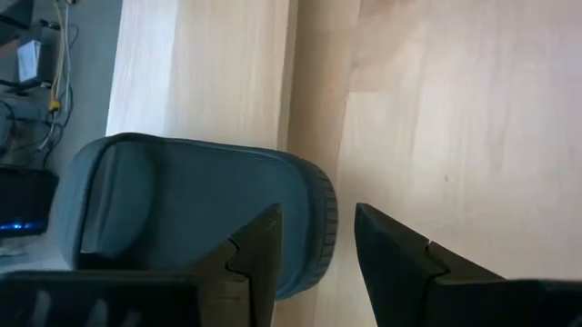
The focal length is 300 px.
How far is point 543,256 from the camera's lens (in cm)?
13.8

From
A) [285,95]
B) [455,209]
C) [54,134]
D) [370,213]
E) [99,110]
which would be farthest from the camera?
[54,134]

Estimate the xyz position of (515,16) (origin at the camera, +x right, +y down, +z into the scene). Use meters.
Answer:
(0.118, -0.080, 0.155)

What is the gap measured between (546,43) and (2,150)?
11.593 ft

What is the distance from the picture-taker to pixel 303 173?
133 mm

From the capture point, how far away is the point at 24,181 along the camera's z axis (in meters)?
2.30

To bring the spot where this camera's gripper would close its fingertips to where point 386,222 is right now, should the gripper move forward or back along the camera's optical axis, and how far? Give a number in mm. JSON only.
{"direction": "back", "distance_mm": 25}

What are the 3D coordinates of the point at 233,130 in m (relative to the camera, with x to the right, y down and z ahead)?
(-0.039, -0.024, 0.191)

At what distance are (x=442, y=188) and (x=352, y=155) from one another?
5.7cm

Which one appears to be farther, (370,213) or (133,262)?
(133,262)

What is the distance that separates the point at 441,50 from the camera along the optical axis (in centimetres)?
17.2

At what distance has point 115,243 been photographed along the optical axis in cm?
20.4

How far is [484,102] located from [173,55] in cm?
21.8

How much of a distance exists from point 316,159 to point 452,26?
11.4cm

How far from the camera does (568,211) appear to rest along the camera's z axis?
0.445 ft

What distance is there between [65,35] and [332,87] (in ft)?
10.97

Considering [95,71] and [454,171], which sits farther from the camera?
[95,71]

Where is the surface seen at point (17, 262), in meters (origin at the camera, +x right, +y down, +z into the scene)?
(-2.383, 0.832, 2.523)

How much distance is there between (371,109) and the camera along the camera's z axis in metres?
0.19

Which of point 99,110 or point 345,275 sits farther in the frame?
point 99,110

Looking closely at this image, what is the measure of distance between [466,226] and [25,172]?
310.4 centimetres

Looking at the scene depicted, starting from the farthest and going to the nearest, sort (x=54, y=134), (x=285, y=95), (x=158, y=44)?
1. (x=54, y=134)
2. (x=158, y=44)
3. (x=285, y=95)

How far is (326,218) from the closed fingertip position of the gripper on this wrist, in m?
0.02

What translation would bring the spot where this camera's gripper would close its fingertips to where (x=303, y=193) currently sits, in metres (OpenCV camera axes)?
(-0.006, -0.007, 0.020)

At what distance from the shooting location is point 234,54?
19.8cm

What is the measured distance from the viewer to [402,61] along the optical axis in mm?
183

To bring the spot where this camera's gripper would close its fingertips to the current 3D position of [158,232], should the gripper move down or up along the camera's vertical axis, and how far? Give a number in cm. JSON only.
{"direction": "down", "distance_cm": 2.4}
